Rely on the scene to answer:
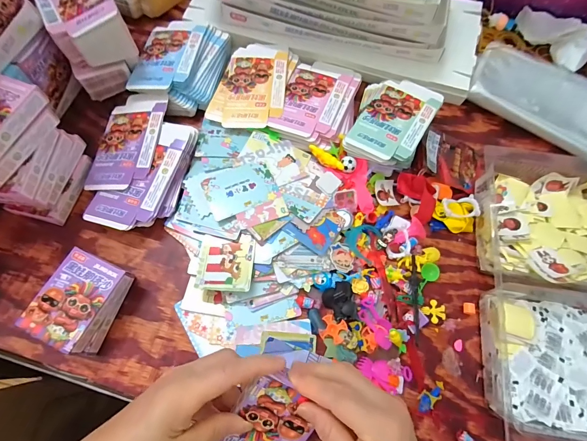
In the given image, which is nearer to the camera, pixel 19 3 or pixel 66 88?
pixel 19 3

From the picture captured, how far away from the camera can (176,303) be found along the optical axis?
14.55 inches

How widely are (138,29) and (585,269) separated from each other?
714mm

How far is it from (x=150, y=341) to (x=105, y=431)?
0.125 metres

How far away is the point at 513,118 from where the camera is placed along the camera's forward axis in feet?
1.460

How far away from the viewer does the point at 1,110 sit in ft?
0.989

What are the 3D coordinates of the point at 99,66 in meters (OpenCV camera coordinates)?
(-0.255, -0.202, 0.417)

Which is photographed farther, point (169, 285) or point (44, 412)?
point (44, 412)

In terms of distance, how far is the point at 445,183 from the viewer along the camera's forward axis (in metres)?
0.422

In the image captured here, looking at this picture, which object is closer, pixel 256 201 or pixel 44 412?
pixel 256 201

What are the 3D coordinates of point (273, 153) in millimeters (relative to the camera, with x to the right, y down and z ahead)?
(-28, -90, 426)

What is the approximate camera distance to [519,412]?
32.6cm

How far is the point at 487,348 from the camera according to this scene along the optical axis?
351mm

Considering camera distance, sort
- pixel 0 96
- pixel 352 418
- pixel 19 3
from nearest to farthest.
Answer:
pixel 352 418 < pixel 0 96 < pixel 19 3

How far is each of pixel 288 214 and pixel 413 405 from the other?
0.252m

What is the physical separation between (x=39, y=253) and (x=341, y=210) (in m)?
0.377

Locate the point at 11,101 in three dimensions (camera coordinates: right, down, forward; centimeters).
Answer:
(-27.1, -11.4, 30.4)

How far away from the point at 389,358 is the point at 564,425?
0.178 m

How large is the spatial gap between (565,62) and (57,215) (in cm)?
75.1

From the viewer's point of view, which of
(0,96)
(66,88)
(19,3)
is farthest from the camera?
(66,88)

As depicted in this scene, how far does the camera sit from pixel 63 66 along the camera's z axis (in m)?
0.430

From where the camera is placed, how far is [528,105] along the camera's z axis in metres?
0.489

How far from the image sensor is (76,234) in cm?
39.9
